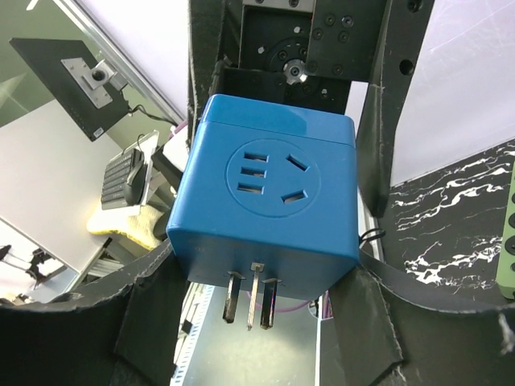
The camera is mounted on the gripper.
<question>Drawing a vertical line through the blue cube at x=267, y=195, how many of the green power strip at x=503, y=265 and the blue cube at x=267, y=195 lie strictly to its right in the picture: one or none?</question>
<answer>one</answer>
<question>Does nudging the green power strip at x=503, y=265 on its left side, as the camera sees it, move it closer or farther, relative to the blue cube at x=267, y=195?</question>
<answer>farther</answer>
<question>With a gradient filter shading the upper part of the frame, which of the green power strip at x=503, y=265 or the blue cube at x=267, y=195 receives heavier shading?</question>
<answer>the blue cube</answer>
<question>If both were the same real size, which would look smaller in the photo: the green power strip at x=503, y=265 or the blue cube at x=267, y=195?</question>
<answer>the green power strip</answer>
